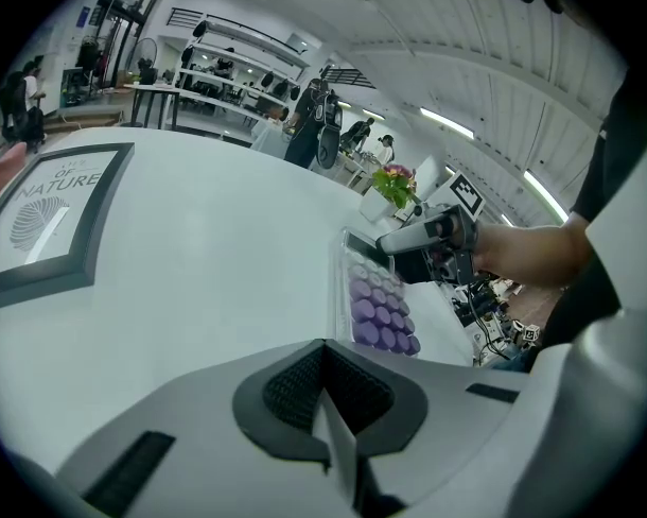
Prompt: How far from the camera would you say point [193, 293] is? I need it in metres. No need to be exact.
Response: 0.09 metres or so.

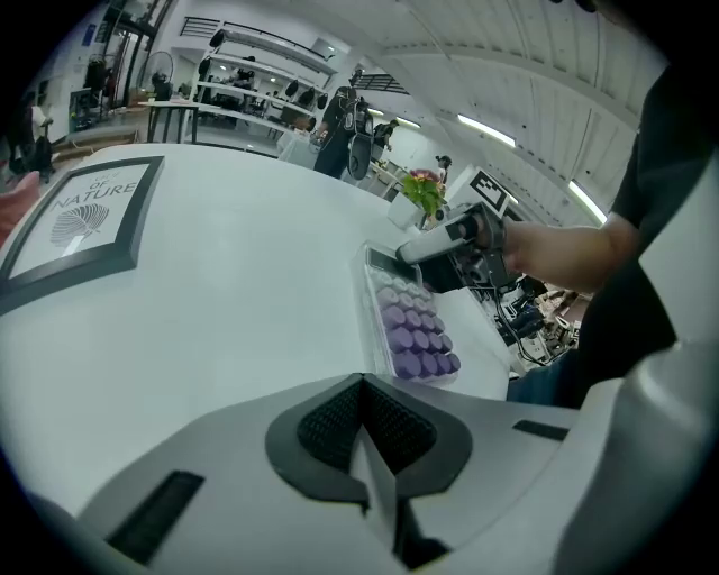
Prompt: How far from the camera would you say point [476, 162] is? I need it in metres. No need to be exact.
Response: 3.35 metres or so.

